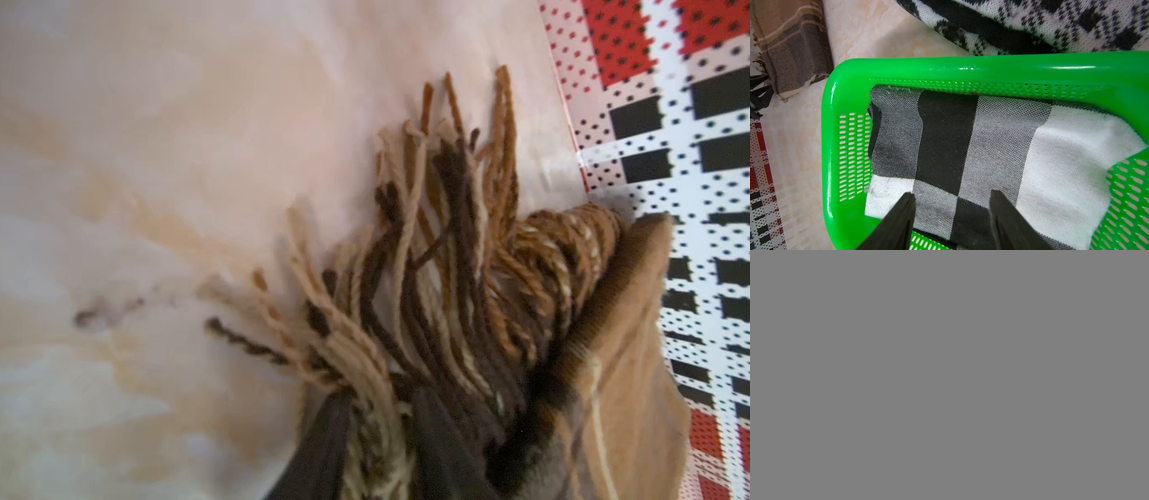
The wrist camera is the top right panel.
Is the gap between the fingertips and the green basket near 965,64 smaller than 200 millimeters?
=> yes
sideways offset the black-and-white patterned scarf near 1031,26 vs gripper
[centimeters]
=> 8.9 centimeters to the right
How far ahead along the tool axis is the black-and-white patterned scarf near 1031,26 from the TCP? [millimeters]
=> 123 millimeters
